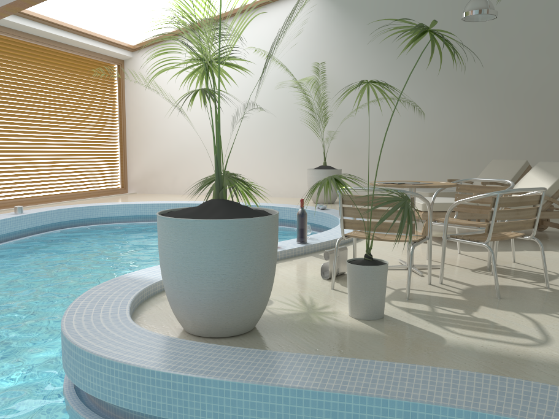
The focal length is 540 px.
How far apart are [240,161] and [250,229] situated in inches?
359

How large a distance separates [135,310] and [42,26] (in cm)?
797

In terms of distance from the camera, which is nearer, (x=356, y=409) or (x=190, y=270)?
(x=356, y=409)

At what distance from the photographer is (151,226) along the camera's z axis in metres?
9.00

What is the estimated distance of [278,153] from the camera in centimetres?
1148

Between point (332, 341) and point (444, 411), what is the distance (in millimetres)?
934

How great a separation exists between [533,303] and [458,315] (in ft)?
2.04

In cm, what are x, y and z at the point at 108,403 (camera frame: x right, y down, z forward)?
(-80, 92, 257)

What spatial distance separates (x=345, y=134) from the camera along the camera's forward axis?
1102 cm

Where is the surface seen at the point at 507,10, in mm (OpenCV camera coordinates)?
(4170, -3643, 9910)

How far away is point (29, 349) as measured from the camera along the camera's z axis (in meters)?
3.40

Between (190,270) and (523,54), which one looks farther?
(523,54)

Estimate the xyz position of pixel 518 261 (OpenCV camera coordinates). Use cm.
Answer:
(216, 46, 488)

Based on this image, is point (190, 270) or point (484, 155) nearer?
point (190, 270)

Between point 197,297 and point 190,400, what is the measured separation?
623 millimetres

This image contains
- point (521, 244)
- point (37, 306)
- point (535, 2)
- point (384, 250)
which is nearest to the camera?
point (37, 306)

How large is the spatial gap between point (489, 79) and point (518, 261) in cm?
624

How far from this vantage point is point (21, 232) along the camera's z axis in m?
7.80

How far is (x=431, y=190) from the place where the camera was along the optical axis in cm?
757

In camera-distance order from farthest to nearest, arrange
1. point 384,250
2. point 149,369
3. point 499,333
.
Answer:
1. point 384,250
2. point 499,333
3. point 149,369

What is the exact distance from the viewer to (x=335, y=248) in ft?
12.8

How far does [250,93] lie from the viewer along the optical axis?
1153 cm

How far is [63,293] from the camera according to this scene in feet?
15.5
